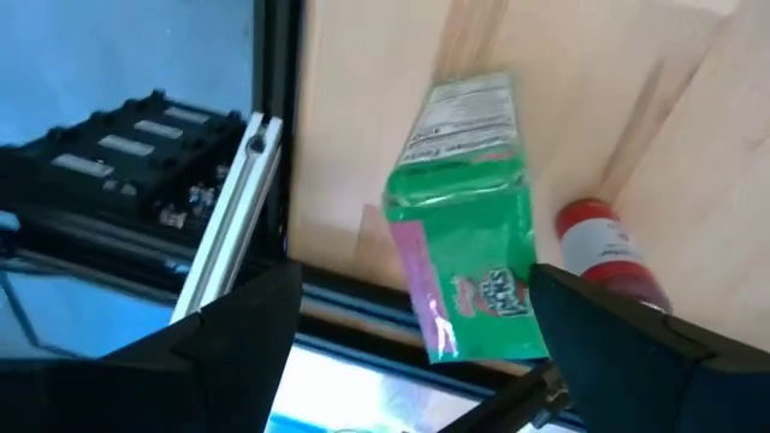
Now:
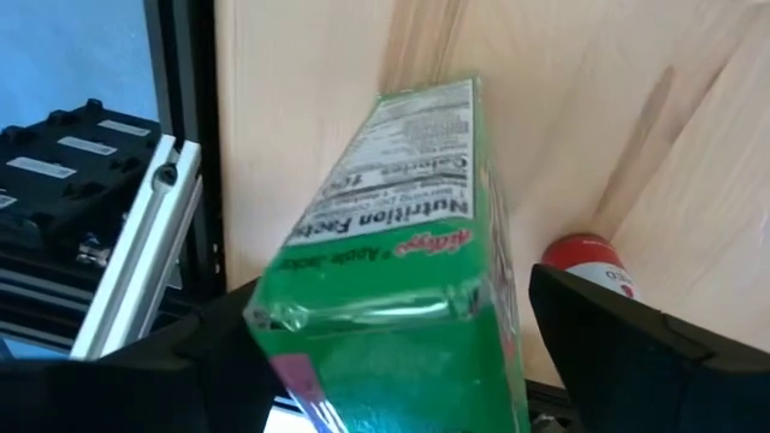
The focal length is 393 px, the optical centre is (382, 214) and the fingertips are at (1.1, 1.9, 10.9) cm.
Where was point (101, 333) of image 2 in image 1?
[202, 281]
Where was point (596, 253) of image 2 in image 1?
[599, 211]
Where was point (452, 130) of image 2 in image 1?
[498, 102]
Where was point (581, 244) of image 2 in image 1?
[588, 206]
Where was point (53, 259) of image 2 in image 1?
[144, 219]
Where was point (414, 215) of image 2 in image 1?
[480, 144]
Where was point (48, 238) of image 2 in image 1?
[142, 201]
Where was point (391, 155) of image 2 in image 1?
[458, 117]
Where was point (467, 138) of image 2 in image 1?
[509, 106]
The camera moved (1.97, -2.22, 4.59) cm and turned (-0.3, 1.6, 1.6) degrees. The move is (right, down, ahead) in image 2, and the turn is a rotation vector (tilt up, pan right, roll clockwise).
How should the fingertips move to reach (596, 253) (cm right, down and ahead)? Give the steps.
In image 1: (599, 211)
Lens distortion: small
Corrected for the turn = (599, 211) rotated by (0.3, -1.6, -1.6) degrees = (585, 203)
Parallax in y = 203 − 253 = -50 px
Pixels from centre = 203 − 214 = -11 px
Depth = (focal length × move down − pixels from centre × move ahead) ÷ parallax = (393 × (-2.22) − (-11) × 4.59) ÷ (-50) = (-872.46 − (-50.49)) ÷ (-50) = -821.97 ÷ (-50) = 16.4 cm
Right of the camera = (x − centre x) × depth ÷ focal length = (596 − 382) × 16.4 ÷ 393 = 8.9 cm
Down from the camera = (y − centre y) × depth ÷ focal length = (253 − 214) × 16.4 ÷ 393 = 1.6 cm
Offset = (right, down, depth) − fingertips = (8.9, 1.6, 16.4) − (1.1, 1.9, 10.9) = (7.8, -0.3, 5.5) cm
Is that point where the fingertips would close? no
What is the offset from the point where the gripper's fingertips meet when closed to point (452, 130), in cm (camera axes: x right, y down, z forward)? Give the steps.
In image 1: (498, 102)
Lens distortion: small
Corrected for the turn = (498, 102) rotated by (0.3, -1.6, -1.6) degrees = (483, 98)
Parallax in y = 98 − 130 = -32 px
Pixels from centre = 98 − 214 = -116 px
Depth = (focal length × move down − pixels from centre × move ahead) ÷ parallax = (393 × (-2.22) − (-116) × 4.59) ÷ (-32) = (-872.46 − (-532.44)) ÷ (-32) = -340.02 ÷ (-32) = 10.6 cm
Right of the camera = (x − centre x) × depth ÷ focal length = (452 − 382) × 10.6 ÷ 393 = 1.9 cm
Down from the camera = (y − centre y) × depth ÷ focal length = (130 − 214) × 10.6 ÷ 393 = -2.3 cm
Offset = (right, down, depth) − fingertips = (1.9, -2.3, 10.6) − (1.1, 1.9, 10.9) = (0.8, -4.2, -0.3) cm
Is that point where the fingertips would close? no
